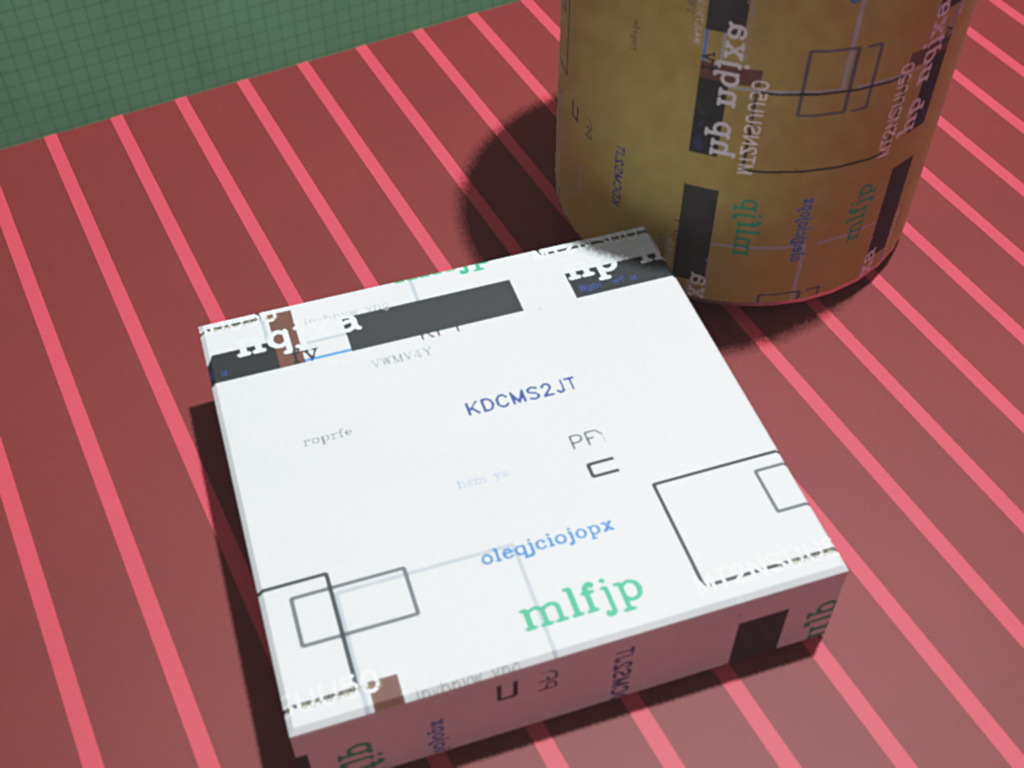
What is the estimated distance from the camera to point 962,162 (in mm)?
272

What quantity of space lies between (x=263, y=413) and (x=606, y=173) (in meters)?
0.08

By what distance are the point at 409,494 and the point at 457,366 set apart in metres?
0.03

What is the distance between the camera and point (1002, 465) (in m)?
0.22

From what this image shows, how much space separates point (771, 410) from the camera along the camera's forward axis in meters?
0.23

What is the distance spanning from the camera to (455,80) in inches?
11.48

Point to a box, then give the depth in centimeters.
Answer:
(504, 500), 18.8 centimeters

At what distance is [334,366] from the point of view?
0.674ft

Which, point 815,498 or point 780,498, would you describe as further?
point 815,498

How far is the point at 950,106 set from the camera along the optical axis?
285 millimetres

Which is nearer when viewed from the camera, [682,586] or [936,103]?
[682,586]

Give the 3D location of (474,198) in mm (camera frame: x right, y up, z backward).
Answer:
(-8, 40, -264)

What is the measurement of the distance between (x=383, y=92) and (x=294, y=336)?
99 mm

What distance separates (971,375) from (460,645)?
0.12 meters

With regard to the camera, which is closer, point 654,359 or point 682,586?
point 682,586

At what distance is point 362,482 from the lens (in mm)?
190

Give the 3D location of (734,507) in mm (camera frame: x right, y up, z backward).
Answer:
(34, -19, -187)

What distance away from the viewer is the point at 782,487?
0.19 meters
